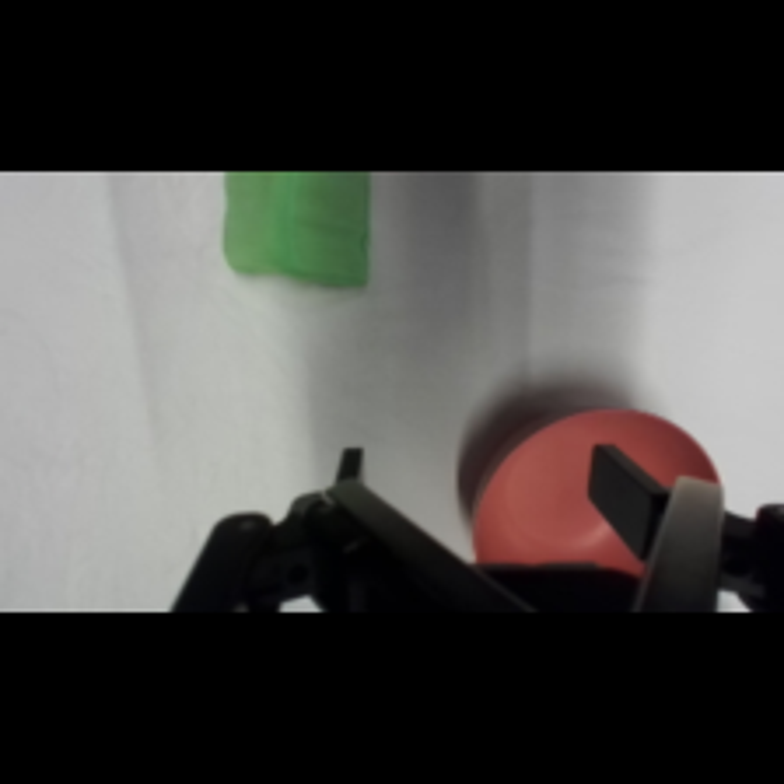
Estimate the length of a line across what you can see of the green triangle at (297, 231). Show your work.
Physical span: about 9.8 cm
Edge pixels: (225, 231), (369, 231)
Span in pixels = 369 - 225 = 144 px
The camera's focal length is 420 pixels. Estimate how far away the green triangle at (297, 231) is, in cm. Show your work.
Distance from the camera = focal length * physical span / span in pixels = 420 * 9.8 / 144 = 28.6 cm
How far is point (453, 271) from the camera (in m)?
0.310
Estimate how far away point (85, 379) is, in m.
0.317
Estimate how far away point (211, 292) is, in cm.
30.7
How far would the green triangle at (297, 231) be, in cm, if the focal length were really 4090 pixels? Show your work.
Distance from the camera = focal length * physical span / span in pixels = 4090 * 9.8 / 144 = 278.3 cm
